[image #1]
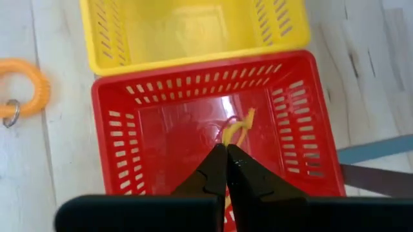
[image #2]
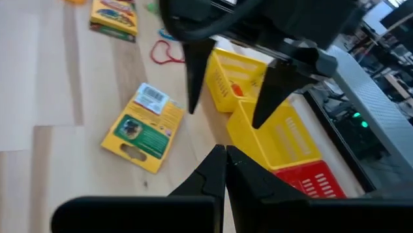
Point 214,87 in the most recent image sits 371 mm from the camera.
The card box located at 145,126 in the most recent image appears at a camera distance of 259 mm.
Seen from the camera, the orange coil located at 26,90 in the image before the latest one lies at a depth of 178 mm.
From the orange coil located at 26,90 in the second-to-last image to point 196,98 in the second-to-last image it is 146 mm.
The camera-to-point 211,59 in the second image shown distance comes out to 370 mm.
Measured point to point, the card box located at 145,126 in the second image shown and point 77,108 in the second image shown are 78 mm apart.
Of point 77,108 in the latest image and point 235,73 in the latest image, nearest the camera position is point 77,108 in the latest image.
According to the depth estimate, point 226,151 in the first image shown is 96 mm from the camera.
